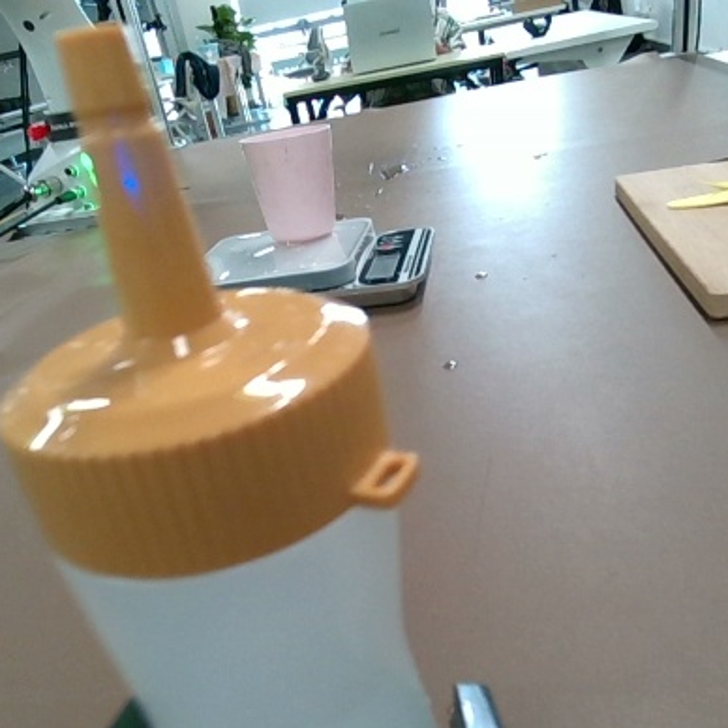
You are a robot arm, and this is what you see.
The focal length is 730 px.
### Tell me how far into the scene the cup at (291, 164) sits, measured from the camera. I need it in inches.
Its depth is about 22.5 inches.

